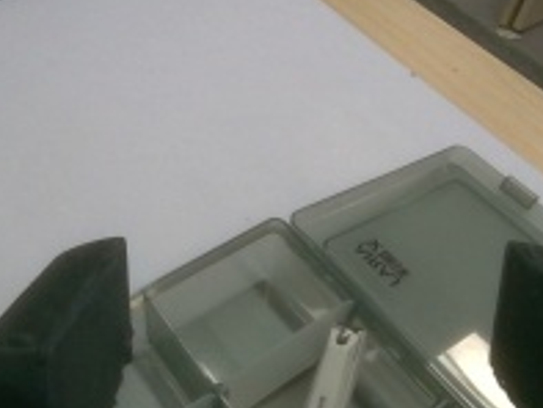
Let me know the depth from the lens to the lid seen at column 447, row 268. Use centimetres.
28.0 cm.

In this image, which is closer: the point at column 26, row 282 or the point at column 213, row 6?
The point at column 26, row 282.

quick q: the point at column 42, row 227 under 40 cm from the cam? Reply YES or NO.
YES.

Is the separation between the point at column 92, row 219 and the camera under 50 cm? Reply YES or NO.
YES.

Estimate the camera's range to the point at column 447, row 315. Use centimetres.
26.8 cm.

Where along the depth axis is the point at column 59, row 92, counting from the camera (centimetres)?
34.0 cm.

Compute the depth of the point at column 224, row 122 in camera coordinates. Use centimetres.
34.1 cm.

